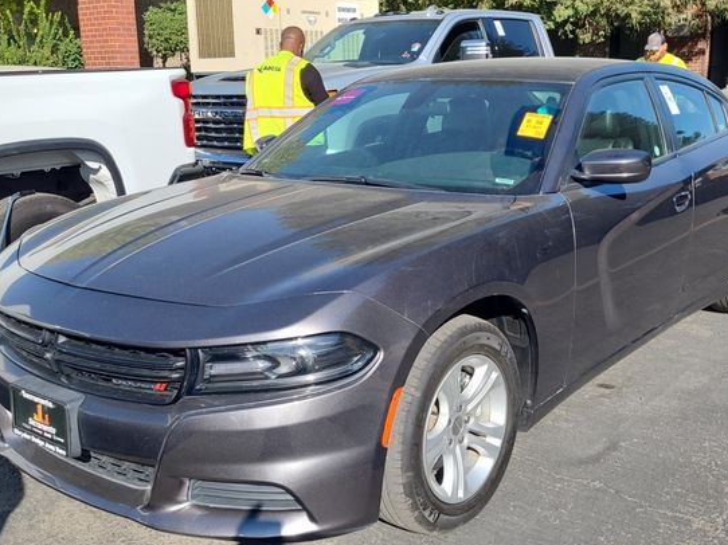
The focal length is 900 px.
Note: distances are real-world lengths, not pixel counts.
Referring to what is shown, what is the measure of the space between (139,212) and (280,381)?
148cm

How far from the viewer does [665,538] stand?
322 centimetres

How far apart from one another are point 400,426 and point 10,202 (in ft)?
9.42

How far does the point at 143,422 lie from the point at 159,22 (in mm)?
14403

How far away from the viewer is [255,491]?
106 inches

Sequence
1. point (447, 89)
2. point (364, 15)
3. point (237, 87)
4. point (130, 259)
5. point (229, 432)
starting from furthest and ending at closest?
point (364, 15) > point (237, 87) > point (447, 89) > point (130, 259) > point (229, 432)

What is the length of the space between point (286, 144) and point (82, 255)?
160 cm

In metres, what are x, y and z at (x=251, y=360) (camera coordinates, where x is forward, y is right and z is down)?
(2.67, -0.33, 0.26)

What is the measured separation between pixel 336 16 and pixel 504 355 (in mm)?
10253

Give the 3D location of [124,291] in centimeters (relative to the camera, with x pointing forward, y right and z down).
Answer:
(292, -78, 6)

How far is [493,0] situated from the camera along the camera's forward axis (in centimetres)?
1538

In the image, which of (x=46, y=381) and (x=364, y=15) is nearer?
(x=46, y=381)

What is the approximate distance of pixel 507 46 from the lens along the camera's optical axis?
31.8 ft

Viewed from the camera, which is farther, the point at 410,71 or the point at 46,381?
the point at 410,71

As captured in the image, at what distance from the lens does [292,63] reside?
22.6 ft

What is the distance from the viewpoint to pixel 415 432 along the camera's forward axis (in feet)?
9.47

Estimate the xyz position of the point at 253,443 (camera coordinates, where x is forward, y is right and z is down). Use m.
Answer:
(2.61, -0.32, 0.50)

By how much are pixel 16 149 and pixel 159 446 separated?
10.7 feet

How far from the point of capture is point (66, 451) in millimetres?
2864

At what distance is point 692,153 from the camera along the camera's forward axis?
471 cm

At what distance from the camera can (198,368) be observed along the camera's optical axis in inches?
106

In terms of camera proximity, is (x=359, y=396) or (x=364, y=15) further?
(x=364, y=15)

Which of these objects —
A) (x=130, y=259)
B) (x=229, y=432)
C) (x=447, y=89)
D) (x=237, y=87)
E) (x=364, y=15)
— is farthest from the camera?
(x=364, y=15)
